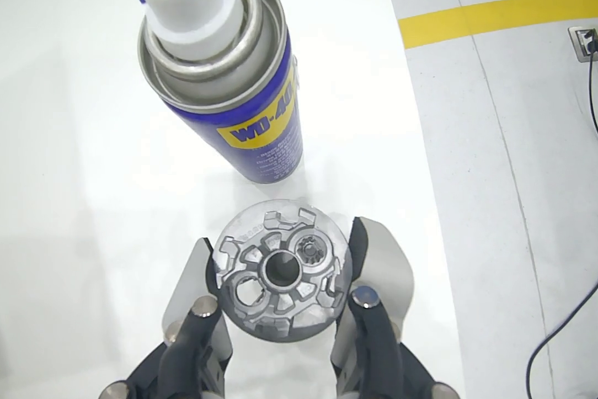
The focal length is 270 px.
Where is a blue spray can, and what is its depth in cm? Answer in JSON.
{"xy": [215, 53], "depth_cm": 6.6}
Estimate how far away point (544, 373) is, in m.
0.673
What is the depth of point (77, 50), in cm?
17.9
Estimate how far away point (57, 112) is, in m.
0.182
